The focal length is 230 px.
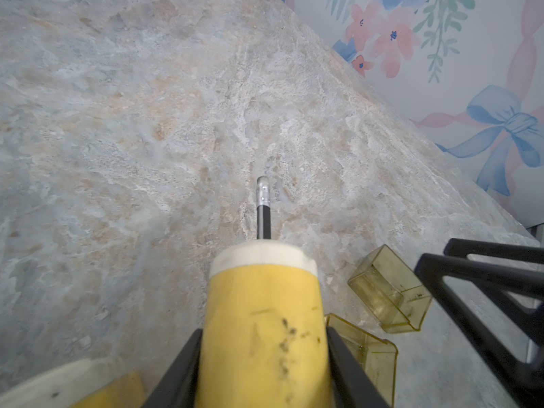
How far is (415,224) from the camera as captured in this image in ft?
0.98

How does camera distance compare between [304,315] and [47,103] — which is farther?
[47,103]

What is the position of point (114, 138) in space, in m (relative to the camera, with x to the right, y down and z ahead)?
(-0.152, -0.059, 0.215)

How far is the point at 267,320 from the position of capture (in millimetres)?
71

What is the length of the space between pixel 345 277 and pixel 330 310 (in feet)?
0.12

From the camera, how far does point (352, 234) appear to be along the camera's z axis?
0.26 meters

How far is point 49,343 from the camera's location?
13.7 centimetres

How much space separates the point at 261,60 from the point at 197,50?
97mm

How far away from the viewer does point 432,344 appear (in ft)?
0.74

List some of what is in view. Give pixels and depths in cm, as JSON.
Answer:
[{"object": "yellow cylindrical plastic pencil sharpener", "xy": [262, 303], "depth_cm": 7.4}]

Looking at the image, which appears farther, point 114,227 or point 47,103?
point 47,103

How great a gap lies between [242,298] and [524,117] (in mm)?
502

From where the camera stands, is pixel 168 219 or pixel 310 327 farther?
pixel 168 219

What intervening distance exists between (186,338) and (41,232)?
0.13m

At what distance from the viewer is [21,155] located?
0.595 ft

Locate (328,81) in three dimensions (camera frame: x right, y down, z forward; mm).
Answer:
(94, -193, 390)

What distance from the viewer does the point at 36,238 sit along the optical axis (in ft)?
0.52

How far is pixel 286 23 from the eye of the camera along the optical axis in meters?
0.44
